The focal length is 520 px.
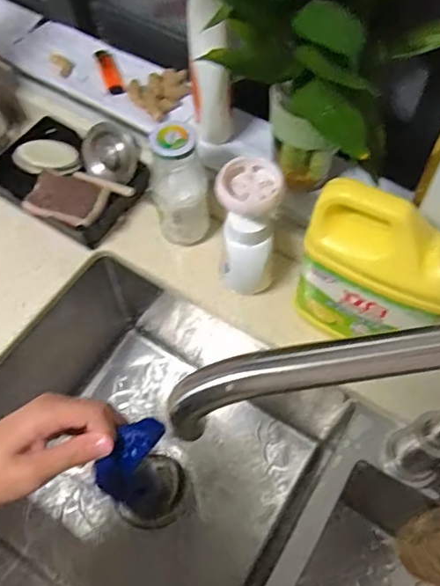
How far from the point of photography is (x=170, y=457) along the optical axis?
2.502ft

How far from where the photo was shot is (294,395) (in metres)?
0.771

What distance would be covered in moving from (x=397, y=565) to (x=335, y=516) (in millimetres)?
92

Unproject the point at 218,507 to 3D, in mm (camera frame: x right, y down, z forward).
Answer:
(-1, 291, 732)

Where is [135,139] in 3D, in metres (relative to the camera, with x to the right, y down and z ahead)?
(-0.114, -0.206, 0.695)

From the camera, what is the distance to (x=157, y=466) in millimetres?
758

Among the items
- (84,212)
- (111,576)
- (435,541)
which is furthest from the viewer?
(111,576)

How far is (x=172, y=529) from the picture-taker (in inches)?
28.45

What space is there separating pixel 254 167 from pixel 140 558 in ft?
1.737

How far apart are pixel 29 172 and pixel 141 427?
423mm

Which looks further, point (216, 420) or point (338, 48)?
point (216, 420)

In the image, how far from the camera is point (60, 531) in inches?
28.34

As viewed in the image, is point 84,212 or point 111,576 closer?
point 84,212

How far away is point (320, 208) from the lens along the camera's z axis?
1.449 ft

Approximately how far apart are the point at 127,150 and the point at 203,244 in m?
0.165

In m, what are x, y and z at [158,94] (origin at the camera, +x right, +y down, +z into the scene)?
(-0.078, -0.255, 0.661)

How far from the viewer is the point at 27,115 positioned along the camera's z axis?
2.470ft

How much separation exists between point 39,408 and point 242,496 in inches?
17.14

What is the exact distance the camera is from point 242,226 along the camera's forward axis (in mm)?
541

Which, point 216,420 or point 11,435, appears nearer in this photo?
point 11,435

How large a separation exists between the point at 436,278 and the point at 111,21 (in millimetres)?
626

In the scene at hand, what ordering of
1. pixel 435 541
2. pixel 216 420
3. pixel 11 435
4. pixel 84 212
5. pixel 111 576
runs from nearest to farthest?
pixel 11 435, pixel 435 541, pixel 84 212, pixel 111 576, pixel 216 420

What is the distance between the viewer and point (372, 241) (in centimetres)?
43.9
